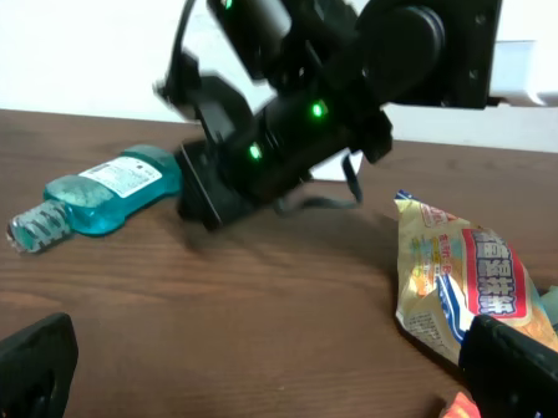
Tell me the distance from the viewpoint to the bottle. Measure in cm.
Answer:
Somewhere near 35.3 cm.
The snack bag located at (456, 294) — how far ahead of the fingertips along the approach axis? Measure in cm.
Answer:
That'd be 15.2 cm.
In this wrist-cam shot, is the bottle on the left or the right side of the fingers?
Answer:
Going by the photo, left.
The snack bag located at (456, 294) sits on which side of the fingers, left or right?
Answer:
From what I can see, right.
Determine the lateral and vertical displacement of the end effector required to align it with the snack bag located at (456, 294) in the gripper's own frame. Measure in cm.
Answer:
Go 13.3 cm right and 11.4 cm down.
